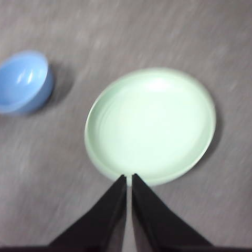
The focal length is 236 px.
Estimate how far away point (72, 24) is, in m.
0.575
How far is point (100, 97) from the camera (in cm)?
40.6
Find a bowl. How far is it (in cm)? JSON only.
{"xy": [18, 82], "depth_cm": 50.6}
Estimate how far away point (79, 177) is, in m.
0.378
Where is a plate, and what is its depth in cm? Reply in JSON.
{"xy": [150, 125], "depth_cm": 38.1}
